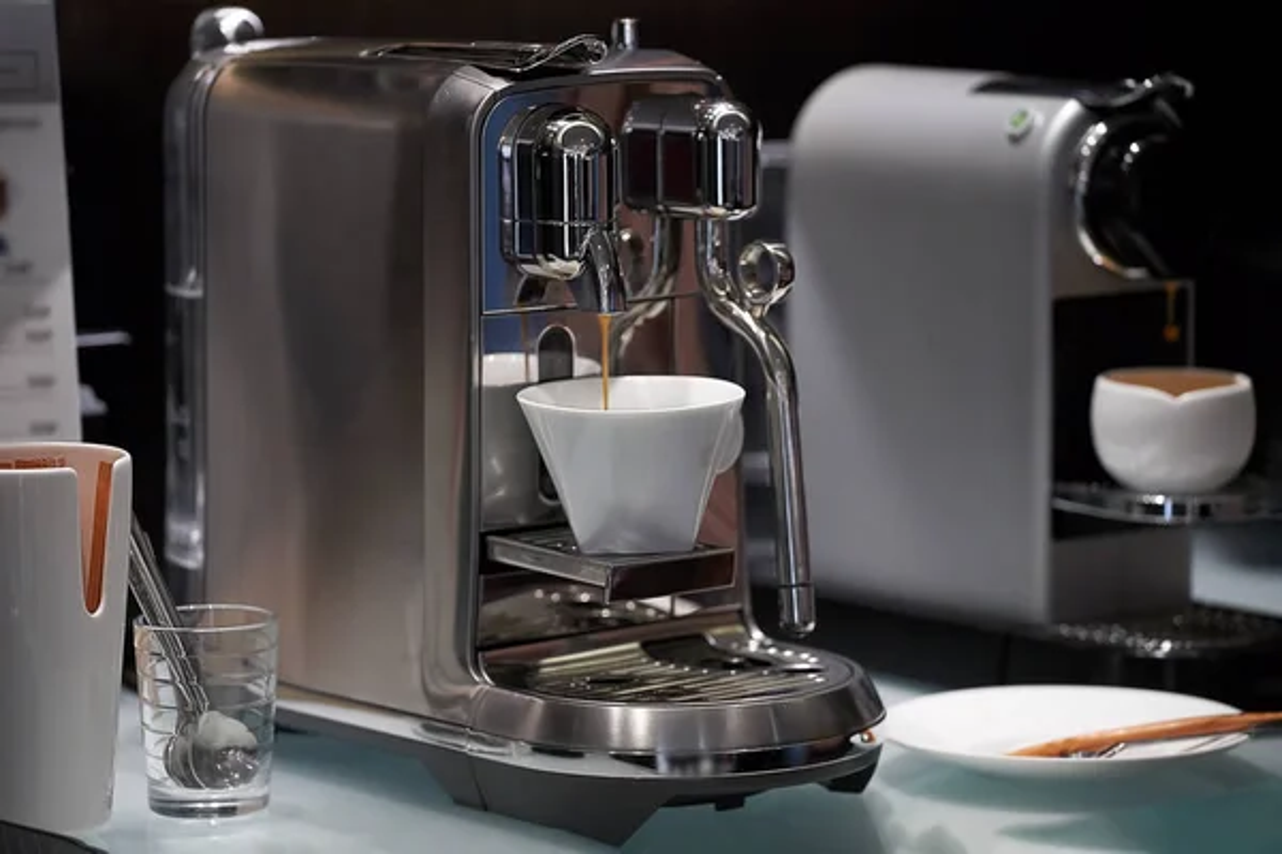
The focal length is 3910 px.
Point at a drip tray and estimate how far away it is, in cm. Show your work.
Position in the image: (671, 671)
Edge pixels: (488, 671), (825, 671)
Size in pixels = 825 - 488 = 337 px
Actual size: about 13.8 cm
Depth = focal length * actual size / size in pixels = 3910 * 13.8 / 337 = 160.1 cm
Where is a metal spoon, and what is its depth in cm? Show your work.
Position in the image: (189, 686)
Edge pixels: (133, 519), (221, 786)
Size in pixels = sqrt((221 - 133)^2 + (786 - 519)^2) = 281 px
Actual size: about 11.3 cm
Depth = focal length * actual size / size in pixels = 3910 * 11.3 / 281 = 157.2 cm
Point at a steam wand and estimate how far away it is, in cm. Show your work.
Position in the image: (780, 396)
Edge pixels: (725, 220), (810, 630)
Size in pixels = sqrt((810 - 725)^2 + (630 - 220)^2) = 419 px
Actual size: about 16.8 cm
Depth = focal length * actual size / size in pixels = 3910 * 16.8 / 419 = 156.8 cm
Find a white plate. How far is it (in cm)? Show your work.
Position in the image: (1045, 720)
Edge pixels: (883, 729), (1242, 737)
Size in pixels = sqrt((1242 - 883)^2 + (737 - 729)^2) = 359 px
Actual size: about 15.8 cm
Depth = focal length * actual size / size in pixels = 3910 * 15.8 / 359 = 172.1 cm
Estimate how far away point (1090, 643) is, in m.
1.799
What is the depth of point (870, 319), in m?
1.898
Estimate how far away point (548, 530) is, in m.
1.600
